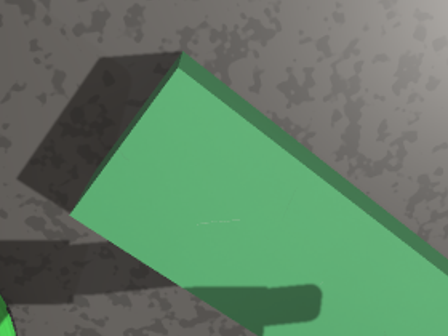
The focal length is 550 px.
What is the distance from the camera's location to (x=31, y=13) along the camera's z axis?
137 millimetres

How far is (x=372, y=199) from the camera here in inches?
6.09

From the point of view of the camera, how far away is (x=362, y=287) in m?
0.127

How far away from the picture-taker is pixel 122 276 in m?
0.159

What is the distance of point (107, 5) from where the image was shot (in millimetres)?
137

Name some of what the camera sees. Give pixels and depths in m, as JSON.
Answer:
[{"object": "block", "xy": [295, 253], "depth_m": 0.124}]

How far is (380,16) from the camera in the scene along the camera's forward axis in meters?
0.140
